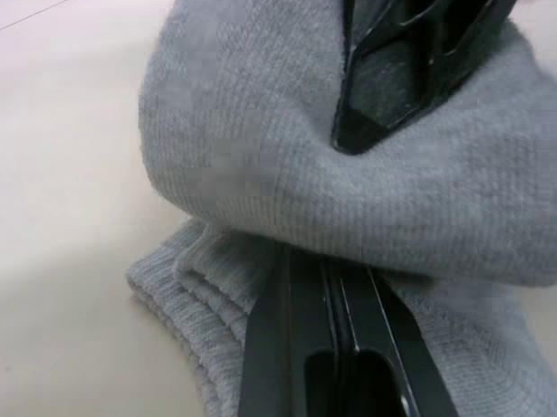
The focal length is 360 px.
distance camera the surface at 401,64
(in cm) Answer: approx. 7.0 cm
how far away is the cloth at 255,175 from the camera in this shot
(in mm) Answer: approx. 59 mm
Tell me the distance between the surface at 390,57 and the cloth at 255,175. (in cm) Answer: approx. 3.7 cm
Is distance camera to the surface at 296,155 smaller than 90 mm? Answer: yes
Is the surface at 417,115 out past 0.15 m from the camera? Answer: no
